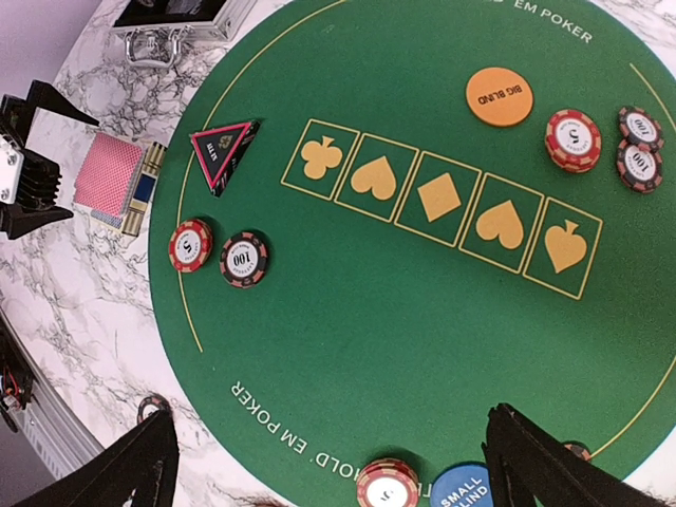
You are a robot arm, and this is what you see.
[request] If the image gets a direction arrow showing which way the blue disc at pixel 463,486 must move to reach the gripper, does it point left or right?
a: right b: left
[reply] b
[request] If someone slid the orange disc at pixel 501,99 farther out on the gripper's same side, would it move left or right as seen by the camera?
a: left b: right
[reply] b
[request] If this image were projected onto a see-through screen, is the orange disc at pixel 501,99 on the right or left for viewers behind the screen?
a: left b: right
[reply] a
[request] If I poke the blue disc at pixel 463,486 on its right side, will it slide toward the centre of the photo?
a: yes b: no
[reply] a
